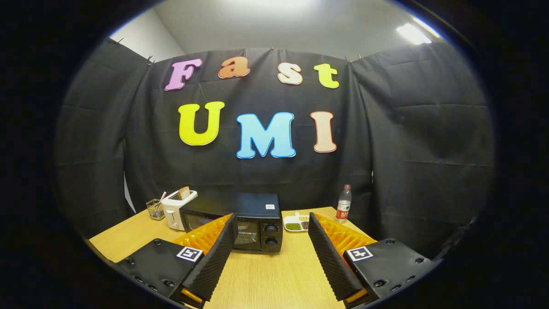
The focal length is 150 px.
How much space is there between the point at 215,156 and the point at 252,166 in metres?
0.243

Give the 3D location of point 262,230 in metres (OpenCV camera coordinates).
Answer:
(-0.035, 0.261, 0.392)

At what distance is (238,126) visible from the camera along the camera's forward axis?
89.7cm

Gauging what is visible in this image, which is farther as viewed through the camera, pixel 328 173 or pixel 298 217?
pixel 328 173

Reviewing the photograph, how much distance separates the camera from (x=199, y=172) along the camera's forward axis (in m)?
0.861

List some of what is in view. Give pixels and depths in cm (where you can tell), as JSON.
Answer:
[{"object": "plastic water bottle", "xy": [344, 203]}, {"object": "white slot toaster", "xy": [177, 210]}, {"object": "wooden table", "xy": [263, 281]}, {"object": "small white dish", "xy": [296, 224], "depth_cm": 59.2}, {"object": "toaster oven", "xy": [242, 224], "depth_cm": 39.1}, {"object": "small clear container", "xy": [154, 209]}]

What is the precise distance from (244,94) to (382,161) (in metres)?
1.001

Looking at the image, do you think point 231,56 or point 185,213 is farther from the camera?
point 231,56

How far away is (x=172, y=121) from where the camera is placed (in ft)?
2.752

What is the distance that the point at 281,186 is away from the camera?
3.007ft

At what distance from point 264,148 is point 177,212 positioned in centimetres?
64.2

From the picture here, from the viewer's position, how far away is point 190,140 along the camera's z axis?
2.814 ft

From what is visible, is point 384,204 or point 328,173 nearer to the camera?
point 384,204

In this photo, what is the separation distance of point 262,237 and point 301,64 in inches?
49.91

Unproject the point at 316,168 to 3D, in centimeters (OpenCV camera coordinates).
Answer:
(27.0, 10.3, 93.9)

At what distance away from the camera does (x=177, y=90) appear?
2.760 ft

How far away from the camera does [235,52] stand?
0.900 metres

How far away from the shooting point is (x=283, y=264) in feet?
1.091
